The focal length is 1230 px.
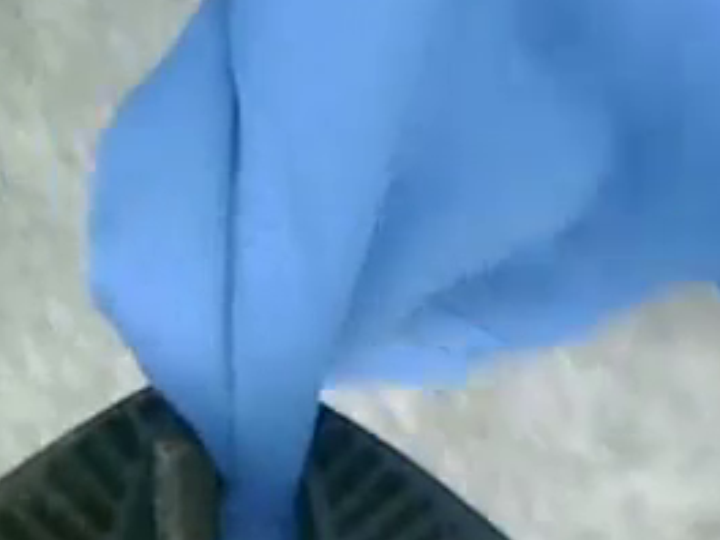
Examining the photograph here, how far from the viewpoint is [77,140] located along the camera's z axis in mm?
217

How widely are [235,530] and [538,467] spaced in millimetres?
131

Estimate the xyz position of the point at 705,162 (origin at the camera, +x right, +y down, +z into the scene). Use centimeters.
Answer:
(5.7, -1.8, 20.6)

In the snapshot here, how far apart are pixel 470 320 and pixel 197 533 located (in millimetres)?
114

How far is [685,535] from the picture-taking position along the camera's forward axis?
0.849ft

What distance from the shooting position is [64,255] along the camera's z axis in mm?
226

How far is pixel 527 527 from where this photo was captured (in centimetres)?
25.6

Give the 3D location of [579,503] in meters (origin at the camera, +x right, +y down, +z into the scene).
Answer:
(0.045, 0.047, 0.254)

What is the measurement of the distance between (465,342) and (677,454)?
0.174ft

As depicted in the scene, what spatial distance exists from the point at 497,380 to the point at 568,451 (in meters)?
0.022

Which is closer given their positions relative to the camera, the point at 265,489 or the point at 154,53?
the point at 265,489

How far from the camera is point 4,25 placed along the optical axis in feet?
0.681

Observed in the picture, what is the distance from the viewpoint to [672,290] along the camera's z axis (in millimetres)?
233

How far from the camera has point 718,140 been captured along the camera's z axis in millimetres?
205

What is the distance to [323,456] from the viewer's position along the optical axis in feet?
0.412

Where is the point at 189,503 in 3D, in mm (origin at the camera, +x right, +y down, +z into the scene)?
(-17, 23, 120)

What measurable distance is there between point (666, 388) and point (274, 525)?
135 mm

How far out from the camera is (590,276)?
8.73 inches
